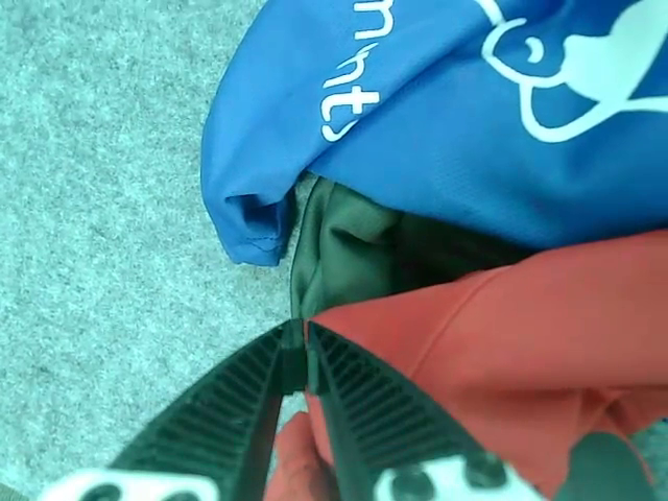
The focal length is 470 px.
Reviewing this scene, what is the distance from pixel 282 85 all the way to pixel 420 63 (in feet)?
0.179

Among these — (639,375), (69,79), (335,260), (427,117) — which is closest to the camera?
(639,375)

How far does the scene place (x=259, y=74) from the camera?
0.566 feet

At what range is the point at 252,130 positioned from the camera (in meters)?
0.170

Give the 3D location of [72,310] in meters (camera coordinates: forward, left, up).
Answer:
(0.231, 0.127, -0.029)

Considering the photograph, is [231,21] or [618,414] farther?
[231,21]

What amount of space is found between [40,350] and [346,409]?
0.209 meters

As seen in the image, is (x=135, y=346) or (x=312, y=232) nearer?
(x=312, y=232)

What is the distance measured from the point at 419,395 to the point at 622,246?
0.065 meters

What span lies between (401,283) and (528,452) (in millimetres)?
67

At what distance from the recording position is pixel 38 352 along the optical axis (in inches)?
9.34

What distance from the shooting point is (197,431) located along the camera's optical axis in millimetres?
87

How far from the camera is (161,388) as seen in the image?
233 mm

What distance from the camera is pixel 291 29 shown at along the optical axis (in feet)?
0.543

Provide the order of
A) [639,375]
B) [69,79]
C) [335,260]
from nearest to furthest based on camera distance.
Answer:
1. [639,375]
2. [335,260]
3. [69,79]

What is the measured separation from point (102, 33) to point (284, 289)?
0.136 m

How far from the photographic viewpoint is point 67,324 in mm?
232

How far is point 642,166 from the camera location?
0.368 ft

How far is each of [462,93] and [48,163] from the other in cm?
18.7

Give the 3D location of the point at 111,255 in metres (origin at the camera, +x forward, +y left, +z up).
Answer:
(0.223, 0.104, -0.002)

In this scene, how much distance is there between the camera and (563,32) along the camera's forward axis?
13.3 cm

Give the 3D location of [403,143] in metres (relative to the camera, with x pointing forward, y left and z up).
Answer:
(0.142, -0.021, 0.033)

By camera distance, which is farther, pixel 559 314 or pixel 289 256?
pixel 289 256
